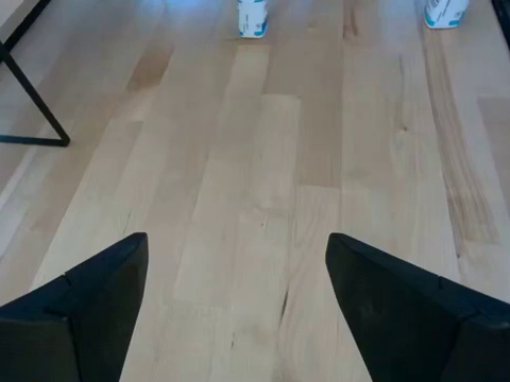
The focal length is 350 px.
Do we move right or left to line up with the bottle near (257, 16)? right
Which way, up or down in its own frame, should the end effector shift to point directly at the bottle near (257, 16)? up
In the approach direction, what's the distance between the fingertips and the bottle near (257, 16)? 42.4 centimetres
